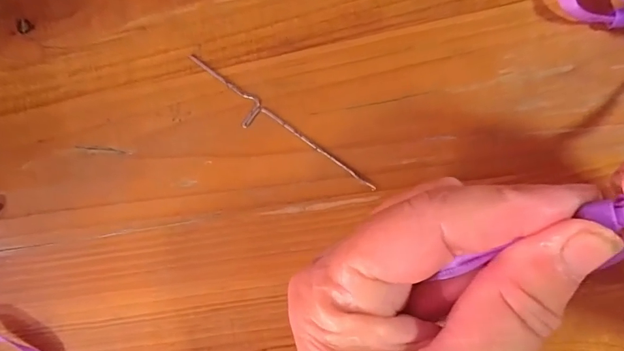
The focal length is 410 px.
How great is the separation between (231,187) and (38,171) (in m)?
0.121

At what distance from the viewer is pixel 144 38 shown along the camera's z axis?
238 millimetres

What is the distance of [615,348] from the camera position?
0.188 metres

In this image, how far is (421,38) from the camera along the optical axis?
209 mm

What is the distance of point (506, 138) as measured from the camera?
0.195 meters

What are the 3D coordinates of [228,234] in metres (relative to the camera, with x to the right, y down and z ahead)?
(-0.045, 0.032, 0.221)

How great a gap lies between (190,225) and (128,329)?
70 millimetres

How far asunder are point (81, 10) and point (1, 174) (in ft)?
0.361

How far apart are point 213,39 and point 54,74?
101 mm

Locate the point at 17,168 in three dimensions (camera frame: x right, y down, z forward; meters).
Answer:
(-0.176, -0.004, 0.251)

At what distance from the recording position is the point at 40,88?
25.0 cm

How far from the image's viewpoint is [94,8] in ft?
0.806

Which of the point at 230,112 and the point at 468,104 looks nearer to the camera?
the point at 468,104

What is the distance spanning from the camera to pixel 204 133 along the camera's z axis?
0.744 feet

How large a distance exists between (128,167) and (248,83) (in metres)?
0.084

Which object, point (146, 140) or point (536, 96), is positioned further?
point (146, 140)

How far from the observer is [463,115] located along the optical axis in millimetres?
202

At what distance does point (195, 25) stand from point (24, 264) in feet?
0.566

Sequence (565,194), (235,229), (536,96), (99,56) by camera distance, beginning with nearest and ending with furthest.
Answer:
1. (565,194)
2. (536,96)
3. (235,229)
4. (99,56)

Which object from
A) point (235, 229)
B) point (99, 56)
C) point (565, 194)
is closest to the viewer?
point (565, 194)

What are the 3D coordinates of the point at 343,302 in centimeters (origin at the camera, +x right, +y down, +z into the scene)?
(0.9, 3.4, 11.0)

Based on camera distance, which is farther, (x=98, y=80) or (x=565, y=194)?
(x=98, y=80)

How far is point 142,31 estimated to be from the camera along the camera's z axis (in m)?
0.239
